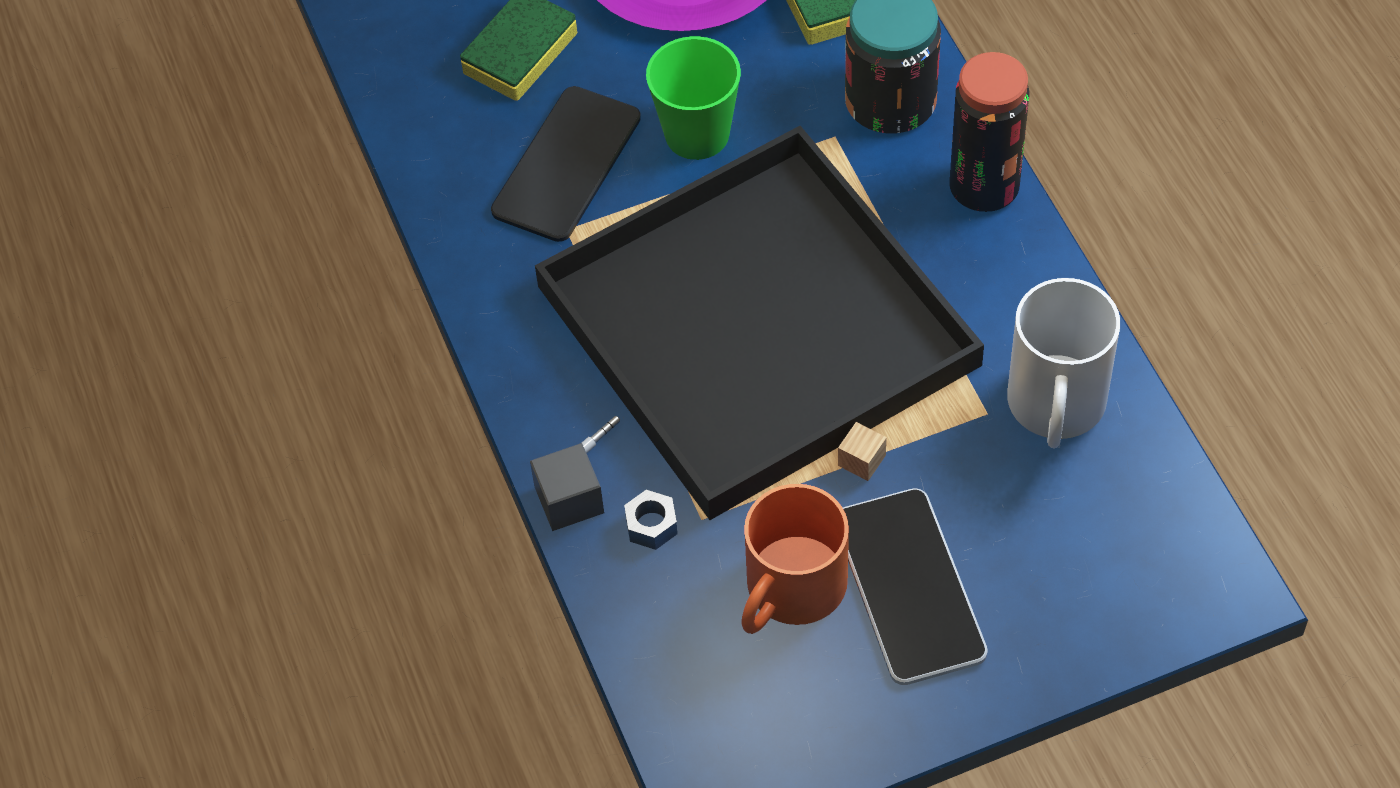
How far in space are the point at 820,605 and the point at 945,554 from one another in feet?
0.371

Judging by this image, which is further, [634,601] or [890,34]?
[890,34]

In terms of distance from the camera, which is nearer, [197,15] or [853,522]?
[853,522]

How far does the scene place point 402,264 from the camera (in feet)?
10.564

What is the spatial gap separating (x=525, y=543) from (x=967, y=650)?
1065 mm

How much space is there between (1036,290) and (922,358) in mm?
137

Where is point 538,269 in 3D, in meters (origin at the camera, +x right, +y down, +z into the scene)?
(-0.135, -0.104, 2.198)

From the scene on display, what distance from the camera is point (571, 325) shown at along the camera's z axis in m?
2.189

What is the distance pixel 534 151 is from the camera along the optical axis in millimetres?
2294

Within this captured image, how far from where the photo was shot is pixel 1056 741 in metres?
2.846

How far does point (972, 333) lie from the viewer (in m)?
2.147

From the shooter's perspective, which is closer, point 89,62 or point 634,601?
point 634,601

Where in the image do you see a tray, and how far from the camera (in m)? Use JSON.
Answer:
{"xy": [757, 319], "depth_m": 2.197}

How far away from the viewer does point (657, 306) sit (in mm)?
2208

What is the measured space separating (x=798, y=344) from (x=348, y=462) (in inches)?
40.30

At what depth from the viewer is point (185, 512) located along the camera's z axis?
304.3 cm

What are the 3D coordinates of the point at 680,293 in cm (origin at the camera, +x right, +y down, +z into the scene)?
(-1.6, -8.5, 221.4)

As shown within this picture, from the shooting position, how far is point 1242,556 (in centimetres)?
206.3
